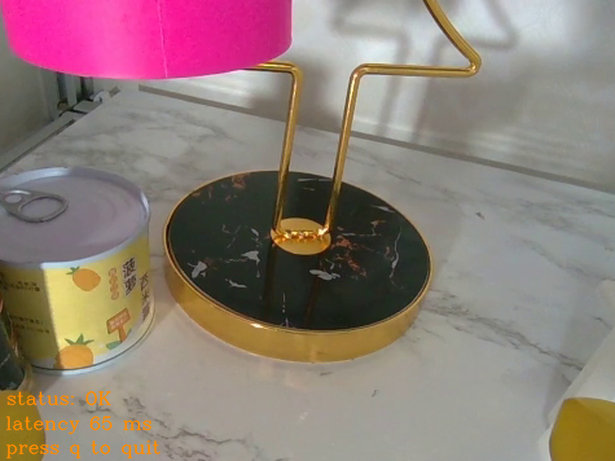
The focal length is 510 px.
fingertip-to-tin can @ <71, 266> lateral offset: 8.6 cm to the left
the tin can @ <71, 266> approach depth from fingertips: 9.8 cm
